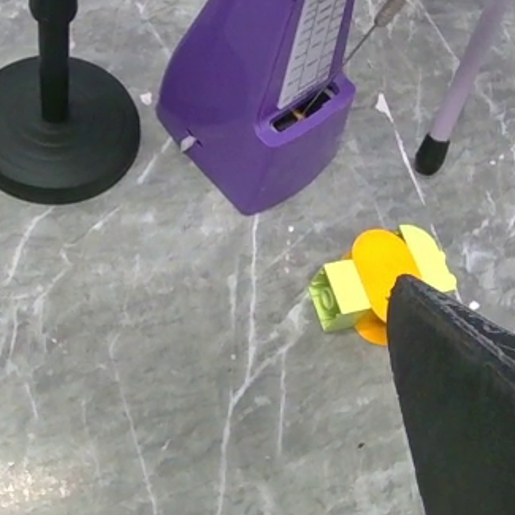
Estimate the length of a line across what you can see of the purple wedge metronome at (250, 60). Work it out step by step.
Physical size ≈ 11.2 cm
Opposite edges: (194, 23), (345, 122)
Size in the image = √((345 − 194)² + (122 − 23)²) = 181 px
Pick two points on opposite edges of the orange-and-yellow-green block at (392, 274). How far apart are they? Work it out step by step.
Physical size ≈ 8.8 cm
Opposite edges: (322, 327), (436, 242)
Size in the image = √((436 − 322)² + (327 − 242)²) = 142 px
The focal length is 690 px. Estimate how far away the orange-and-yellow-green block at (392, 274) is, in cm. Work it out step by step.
Depth = focal length × physical size ÷ size in the image = 690 × 8.8 ÷ 142 = 42.8 cm
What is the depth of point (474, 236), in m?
0.468
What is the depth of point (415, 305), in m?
0.128
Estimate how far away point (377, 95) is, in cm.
51.7
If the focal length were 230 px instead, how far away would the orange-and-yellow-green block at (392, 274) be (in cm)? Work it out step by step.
Depth = focal length × physical size ÷ size in the image = 230 × 8.8 ÷ 142 = 14.3 cm
